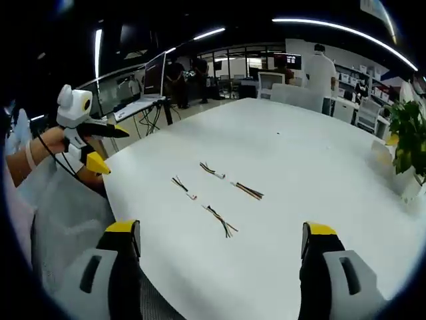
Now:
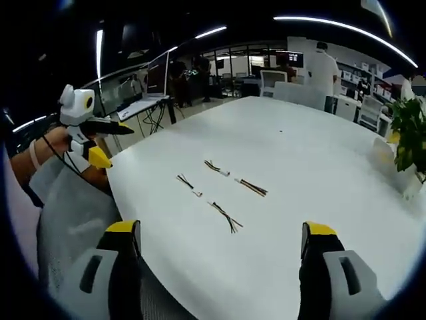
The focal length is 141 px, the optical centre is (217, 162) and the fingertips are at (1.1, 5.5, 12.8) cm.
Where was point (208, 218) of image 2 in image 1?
[202, 222]
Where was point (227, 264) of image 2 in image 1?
[222, 268]
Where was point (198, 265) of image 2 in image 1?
[193, 270]
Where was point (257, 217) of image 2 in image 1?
[253, 221]
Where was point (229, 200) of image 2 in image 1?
[224, 203]
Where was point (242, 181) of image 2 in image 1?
[237, 184]
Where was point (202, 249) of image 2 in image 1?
[197, 253]
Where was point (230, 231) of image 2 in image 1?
[225, 235]
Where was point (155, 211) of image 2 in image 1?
[150, 213]
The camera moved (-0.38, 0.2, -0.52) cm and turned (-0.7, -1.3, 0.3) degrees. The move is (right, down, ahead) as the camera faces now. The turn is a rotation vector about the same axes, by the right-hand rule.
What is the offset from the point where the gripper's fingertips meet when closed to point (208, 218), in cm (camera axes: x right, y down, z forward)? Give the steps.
Match in image 1: (202, 222)
Lens distortion: small
Corrected for the turn = (202, 222) rotated by (0.7, 1.3, -0.3) degrees = (206, 220)
Parallax in x = 206 - 208 = -2 px, too small to triangulate
Depth ≈ 25.3 cm
Right of the camera ≈ -1.6 cm
Down from the camera ≈ 10.7 cm
Offset = (right, down, depth) - fingertips = (-1.6, 10.7, 25.3) - (1.1, 5.5, 12.8) = (-2.7, 5.2, 12.5) cm
Would closing now pinch that exact spot? no
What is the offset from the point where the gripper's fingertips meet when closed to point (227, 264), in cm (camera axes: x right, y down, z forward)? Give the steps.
Match in image 1: (222, 268)
Lens distortion: too large to triangulate
Depth ≈ 17.7 cm
Right of the camera ≈ 1.6 cm
Down from the camera ≈ 15.9 cm
Offset = (right, down, depth) - fingertips = (1.6, 15.9, 17.7) - (1.1, 5.5, 12.8) = (0.5, 10.4, 4.9) cm
Would closing now pinch that exact spot? no
